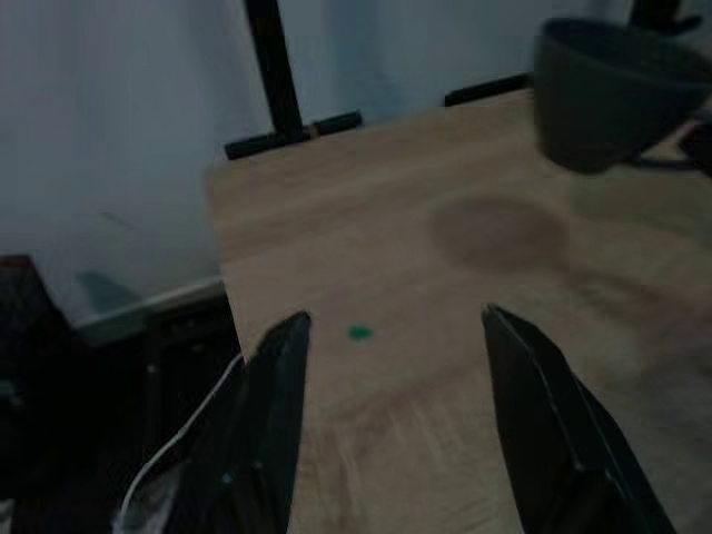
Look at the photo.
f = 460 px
(1) How far into the scene is the spot at (x=615, y=142), counting from the camera?
Solution: 22.8 cm
(2) At what distance from the camera does the spot at (x=428, y=437) appear?
Solution: 23.5 cm
(3) If you measured from the camera, how much farther would the spot at (x=357, y=164) be than the spot at (x=268, y=226)?
Solution: 7.1 cm
(4) which is nearer, the spot at (x=585, y=226) or the spot at (x=634, y=463)
Solution: the spot at (x=634, y=463)
(5) What depth does the camera see the spot at (x=467, y=201) at?
Solution: 39.0 cm
